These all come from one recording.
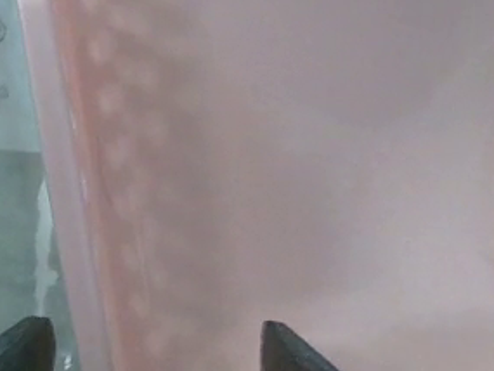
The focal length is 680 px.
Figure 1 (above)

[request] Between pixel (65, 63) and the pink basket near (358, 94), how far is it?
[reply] 9.2 cm
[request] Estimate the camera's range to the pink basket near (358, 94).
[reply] 22.4 cm
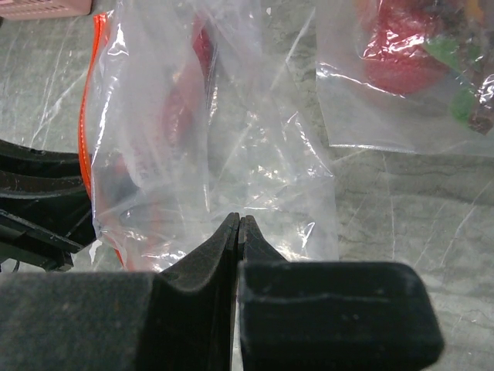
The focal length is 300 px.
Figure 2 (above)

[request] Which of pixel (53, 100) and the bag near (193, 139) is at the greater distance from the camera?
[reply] pixel (53, 100)
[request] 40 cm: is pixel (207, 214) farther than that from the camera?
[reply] no
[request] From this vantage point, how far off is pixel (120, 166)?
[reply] 22.8 cm
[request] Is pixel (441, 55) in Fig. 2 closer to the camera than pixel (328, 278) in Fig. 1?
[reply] yes
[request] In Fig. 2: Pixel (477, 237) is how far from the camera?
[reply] 15.1 cm
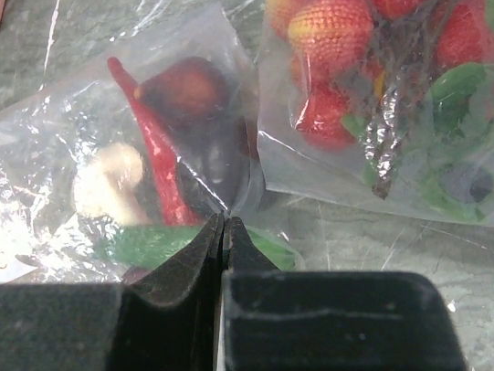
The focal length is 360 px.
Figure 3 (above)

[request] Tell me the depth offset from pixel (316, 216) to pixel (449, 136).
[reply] -8.0 cm
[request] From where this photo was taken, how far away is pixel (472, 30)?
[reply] 14.5 cm
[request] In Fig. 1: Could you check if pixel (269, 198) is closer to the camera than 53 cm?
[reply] yes
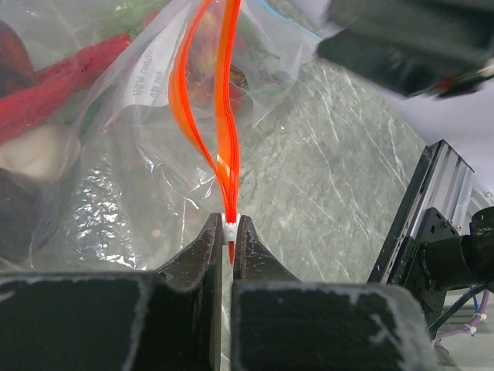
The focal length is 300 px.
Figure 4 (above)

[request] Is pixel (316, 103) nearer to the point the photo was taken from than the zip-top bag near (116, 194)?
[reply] no
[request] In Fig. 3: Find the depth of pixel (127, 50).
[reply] 28.4 cm
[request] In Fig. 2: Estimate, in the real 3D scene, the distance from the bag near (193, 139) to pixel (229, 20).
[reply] 9.6 cm
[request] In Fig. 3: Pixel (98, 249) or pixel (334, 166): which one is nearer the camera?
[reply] pixel (334, 166)
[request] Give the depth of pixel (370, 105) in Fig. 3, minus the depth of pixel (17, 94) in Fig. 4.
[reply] -10.9 cm
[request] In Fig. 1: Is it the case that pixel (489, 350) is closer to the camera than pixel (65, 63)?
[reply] no
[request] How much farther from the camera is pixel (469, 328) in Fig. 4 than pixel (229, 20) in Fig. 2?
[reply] 18.7 cm
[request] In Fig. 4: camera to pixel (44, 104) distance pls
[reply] 27.8 cm
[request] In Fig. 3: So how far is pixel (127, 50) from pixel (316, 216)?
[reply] 19.8 cm
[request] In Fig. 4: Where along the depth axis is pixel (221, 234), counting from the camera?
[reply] 12.8 cm
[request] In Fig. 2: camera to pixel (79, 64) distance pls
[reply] 34.1 cm
